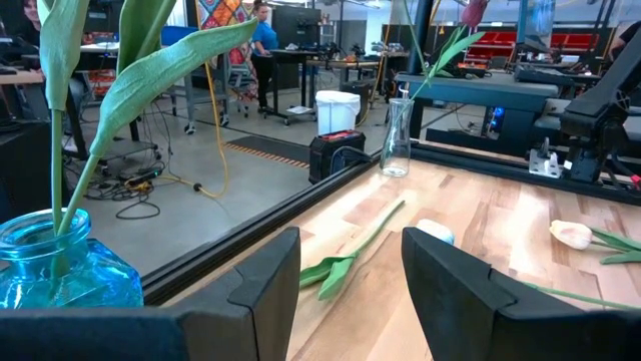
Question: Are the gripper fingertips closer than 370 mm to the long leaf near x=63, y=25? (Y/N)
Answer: Y

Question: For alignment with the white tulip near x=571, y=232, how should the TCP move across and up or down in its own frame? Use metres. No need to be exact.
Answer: It's 0.30 m right and 0.14 m down.

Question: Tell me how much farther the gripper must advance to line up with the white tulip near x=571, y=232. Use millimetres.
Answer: Looks like 266 mm.

